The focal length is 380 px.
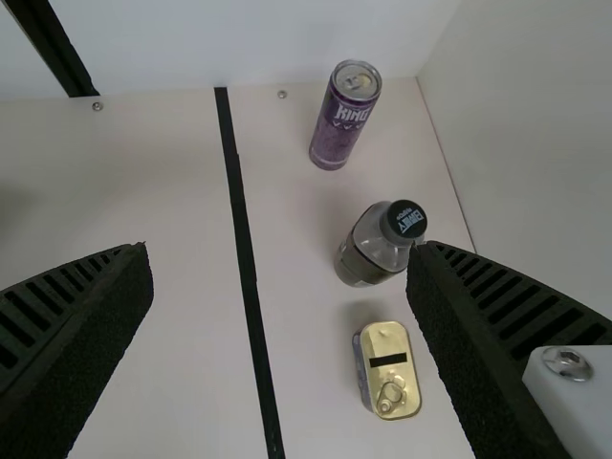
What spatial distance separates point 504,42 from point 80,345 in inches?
19.68

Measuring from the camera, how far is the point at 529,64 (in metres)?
0.394

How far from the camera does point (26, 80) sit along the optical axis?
1.545ft

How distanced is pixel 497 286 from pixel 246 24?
471 millimetres

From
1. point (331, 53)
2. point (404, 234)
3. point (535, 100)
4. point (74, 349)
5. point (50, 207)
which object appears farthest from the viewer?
point (331, 53)

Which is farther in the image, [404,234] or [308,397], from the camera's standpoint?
[308,397]

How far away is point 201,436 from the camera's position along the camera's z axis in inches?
15.54

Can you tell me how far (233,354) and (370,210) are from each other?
22.4 cm

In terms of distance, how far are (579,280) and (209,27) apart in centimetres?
49.5

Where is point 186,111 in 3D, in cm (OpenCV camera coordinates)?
(-16.8, -16.5, 52.6)

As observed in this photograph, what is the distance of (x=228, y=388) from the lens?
0.415m

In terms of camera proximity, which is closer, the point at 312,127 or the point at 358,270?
the point at 358,270

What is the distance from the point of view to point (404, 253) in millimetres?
350

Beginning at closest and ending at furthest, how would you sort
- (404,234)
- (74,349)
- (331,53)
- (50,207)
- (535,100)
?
1. (74,349)
2. (404,234)
3. (535,100)
4. (50,207)
5. (331,53)

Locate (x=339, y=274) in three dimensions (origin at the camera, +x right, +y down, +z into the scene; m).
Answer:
(0.041, 0.057, 0.466)

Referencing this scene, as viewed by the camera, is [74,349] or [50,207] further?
[50,207]

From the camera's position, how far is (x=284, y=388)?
42.3 cm

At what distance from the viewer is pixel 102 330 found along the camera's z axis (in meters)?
0.085

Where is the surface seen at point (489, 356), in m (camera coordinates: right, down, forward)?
(0.034, 0.024, 0.069)

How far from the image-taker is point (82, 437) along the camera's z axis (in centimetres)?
38.0

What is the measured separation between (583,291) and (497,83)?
0.250m

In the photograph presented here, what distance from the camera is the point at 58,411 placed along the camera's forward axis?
0.224 ft

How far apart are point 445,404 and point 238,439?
0.795 feet
